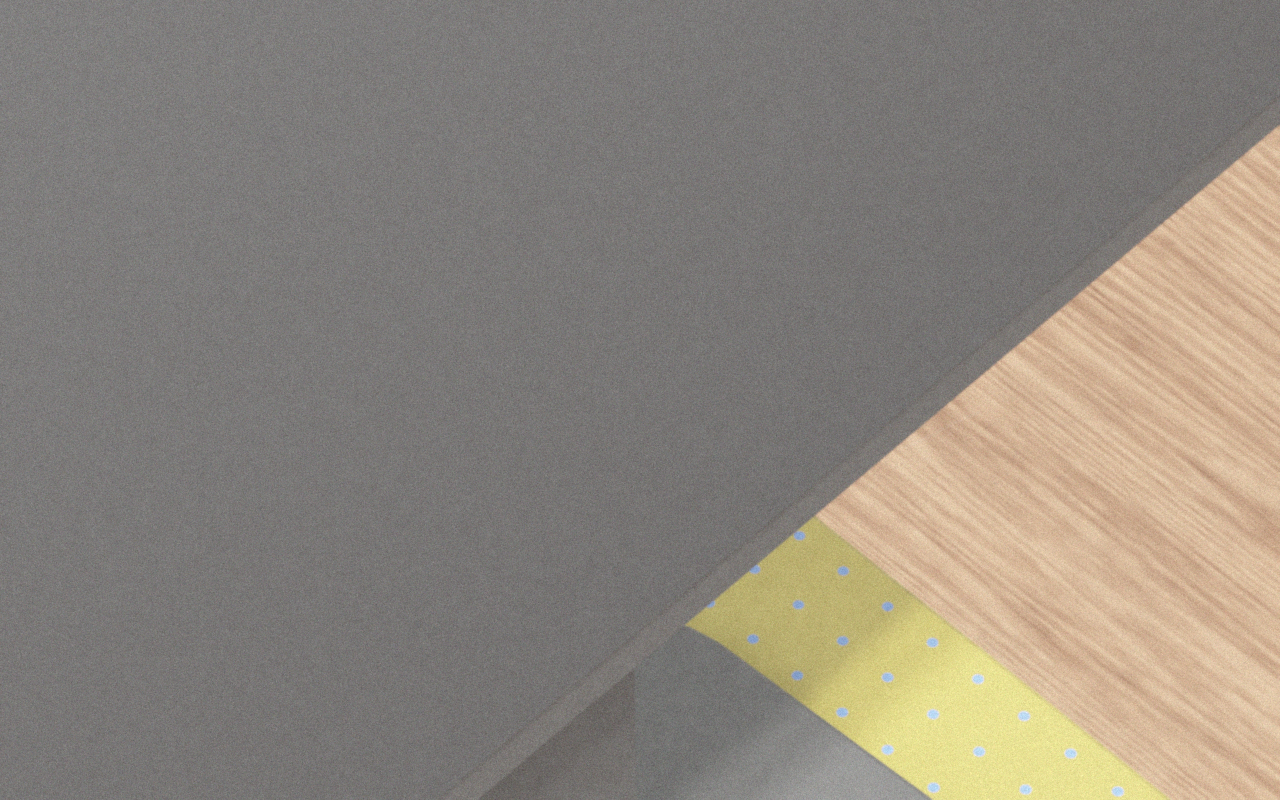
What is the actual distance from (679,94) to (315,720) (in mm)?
125

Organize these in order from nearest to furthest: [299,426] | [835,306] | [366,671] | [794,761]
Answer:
[299,426] → [366,671] → [835,306] → [794,761]

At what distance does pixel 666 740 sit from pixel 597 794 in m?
0.11

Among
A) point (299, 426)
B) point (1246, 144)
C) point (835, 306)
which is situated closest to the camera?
point (299, 426)

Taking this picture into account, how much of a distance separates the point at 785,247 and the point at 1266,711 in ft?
4.23

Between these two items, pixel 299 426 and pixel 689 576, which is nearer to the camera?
pixel 299 426

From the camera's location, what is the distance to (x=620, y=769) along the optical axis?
0.97 meters

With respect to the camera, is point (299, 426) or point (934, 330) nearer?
point (299, 426)

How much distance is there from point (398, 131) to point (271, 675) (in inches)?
4.31

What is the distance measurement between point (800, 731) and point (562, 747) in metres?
0.15

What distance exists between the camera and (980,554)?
2.20m

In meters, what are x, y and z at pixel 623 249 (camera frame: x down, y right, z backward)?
(-0.026, -0.003, -0.838)

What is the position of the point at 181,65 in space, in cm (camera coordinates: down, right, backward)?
(-4.8, -6.6, -71.2)

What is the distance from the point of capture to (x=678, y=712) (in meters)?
1.09

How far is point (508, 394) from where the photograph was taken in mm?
835

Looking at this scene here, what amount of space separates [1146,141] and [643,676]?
192 mm

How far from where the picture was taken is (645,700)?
1088mm

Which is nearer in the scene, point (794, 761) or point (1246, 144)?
point (1246, 144)

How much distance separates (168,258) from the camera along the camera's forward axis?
736 mm

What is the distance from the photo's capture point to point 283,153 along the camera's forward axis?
0.74 metres

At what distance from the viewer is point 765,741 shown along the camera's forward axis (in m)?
1.08

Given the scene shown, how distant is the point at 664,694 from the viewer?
3.574ft

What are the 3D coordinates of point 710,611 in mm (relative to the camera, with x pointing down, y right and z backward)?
(48, 16, -1117)
